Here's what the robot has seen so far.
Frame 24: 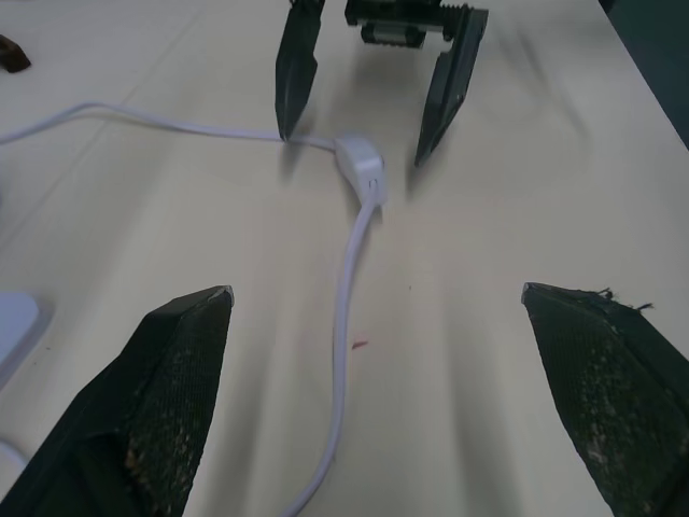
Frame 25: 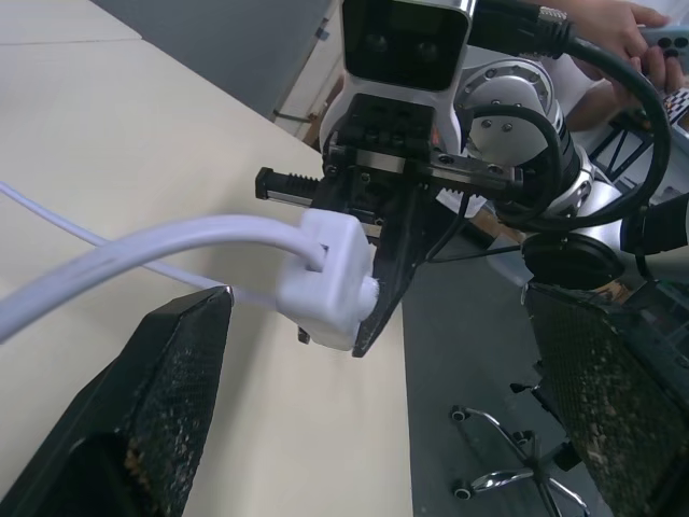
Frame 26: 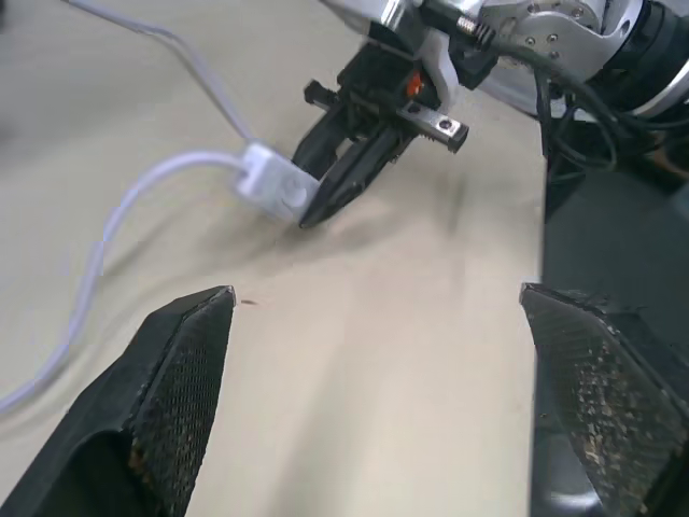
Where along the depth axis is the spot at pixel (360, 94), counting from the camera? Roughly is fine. 22 centimeters.
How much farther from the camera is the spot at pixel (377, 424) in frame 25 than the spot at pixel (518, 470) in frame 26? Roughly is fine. 5 centimeters.
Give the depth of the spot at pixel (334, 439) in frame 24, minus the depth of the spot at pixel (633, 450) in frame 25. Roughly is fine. 9 centimeters.
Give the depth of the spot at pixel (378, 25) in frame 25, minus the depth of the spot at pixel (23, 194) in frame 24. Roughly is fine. -13 centimeters.
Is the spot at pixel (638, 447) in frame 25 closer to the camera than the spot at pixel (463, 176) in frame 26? Yes.
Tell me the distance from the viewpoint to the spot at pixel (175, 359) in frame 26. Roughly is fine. 7 centimeters.
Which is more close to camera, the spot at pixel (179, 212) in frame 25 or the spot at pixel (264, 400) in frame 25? The spot at pixel (264, 400) in frame 25.
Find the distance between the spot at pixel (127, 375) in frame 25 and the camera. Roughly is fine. 6 centimeters.
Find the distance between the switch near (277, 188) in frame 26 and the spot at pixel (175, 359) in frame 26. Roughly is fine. 14 centimeters.
